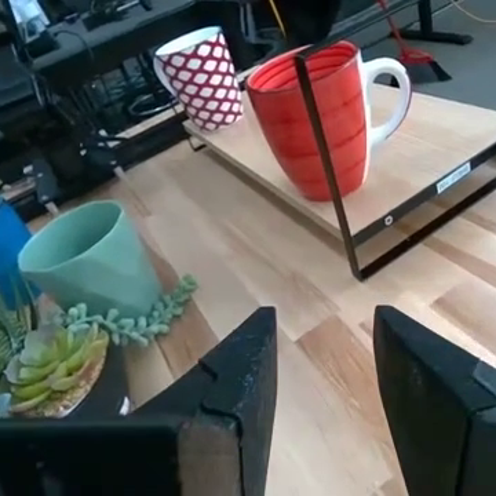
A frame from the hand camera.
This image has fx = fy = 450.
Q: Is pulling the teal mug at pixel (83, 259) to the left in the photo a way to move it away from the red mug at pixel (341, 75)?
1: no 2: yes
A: 2
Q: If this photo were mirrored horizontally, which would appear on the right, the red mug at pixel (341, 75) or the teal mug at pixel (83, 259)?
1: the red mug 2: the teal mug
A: 2
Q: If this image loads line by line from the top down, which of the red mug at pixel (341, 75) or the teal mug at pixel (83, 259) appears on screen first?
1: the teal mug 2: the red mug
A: 2
